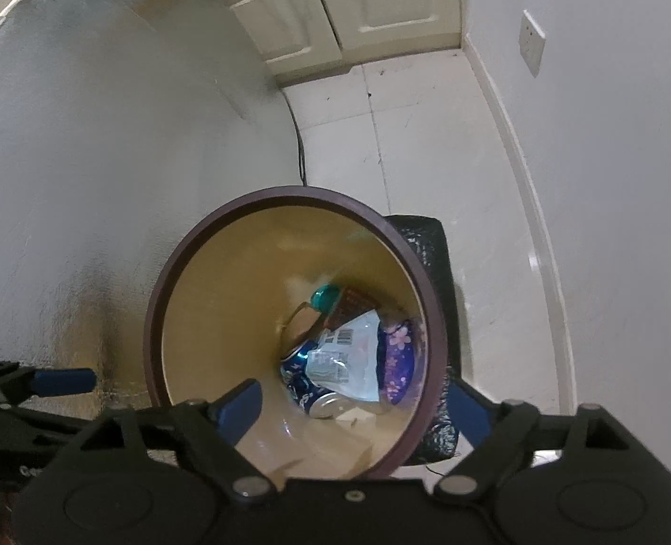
<question>Tell me if point (271, 78) is beyond 40 centimeters from the camera. True or false?</question>
<answer>true</answer>
<question>Checking: how far is point (432, 469) from my camera right now?</question>
<answer>That's 64 centimeters.</answer>
<question>Can you tell me which is farther away, point (486, 218) or point (70, 287)?</question>
<answer>Point (486, 218) sits farther back.</answer>
<question>Which one's nearer, point (448, 231) or point (207, 446)?</question>
<answer>Closer: point (207, 446)</answer>
<question>Need depth of point (56, 307) from the camera.</question>
<answer>23 centimeters or so.</answer>
<question>distance point (56, 307) and point (271, 78)</question>
<answer>Around 76 centimeters, point to point.</answer>
<question>dist point (207, 446) to point (70, 287)?</question>
<answer>My estimate is 28 centimeters.</answer>
